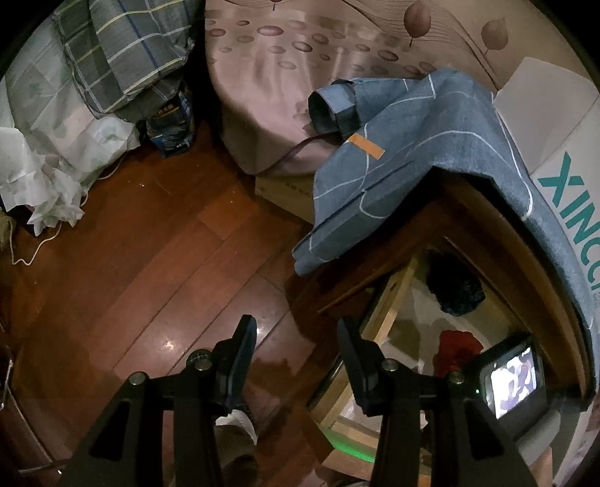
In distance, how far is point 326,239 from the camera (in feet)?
0.737

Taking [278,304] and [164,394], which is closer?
[164,394]

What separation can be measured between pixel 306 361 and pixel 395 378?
18.11 inches

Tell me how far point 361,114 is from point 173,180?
56.4cm

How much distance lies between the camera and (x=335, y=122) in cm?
34.7

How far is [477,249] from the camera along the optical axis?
14.4cm

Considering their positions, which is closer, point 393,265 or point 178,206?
point 393,265

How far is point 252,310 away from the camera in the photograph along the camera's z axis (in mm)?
510

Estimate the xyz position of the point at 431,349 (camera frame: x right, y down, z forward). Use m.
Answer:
(0.189, 0.129, 0.266)

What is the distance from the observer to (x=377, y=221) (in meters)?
0.165

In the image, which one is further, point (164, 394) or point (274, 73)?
point (274, 73)

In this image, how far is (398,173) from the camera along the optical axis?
0.374 ft

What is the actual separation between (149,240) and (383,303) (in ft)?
1.897

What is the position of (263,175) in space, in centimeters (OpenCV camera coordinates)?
(-7.6, -19.2, 50.8)

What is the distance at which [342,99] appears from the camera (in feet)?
1.029

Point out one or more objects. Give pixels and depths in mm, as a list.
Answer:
- reddish wooden floor (149, 262): 506 mm

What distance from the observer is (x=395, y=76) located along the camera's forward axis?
12.27 inches

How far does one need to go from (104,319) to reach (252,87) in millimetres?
662
